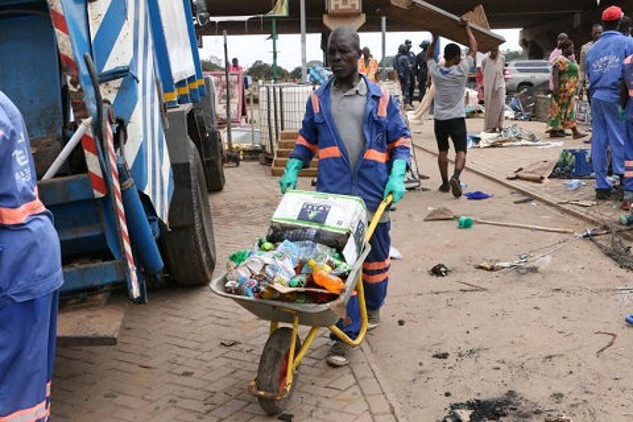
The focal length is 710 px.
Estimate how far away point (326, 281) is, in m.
3.24
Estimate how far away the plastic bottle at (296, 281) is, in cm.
329.3
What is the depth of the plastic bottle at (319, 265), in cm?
333.4
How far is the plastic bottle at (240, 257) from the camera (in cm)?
354.3
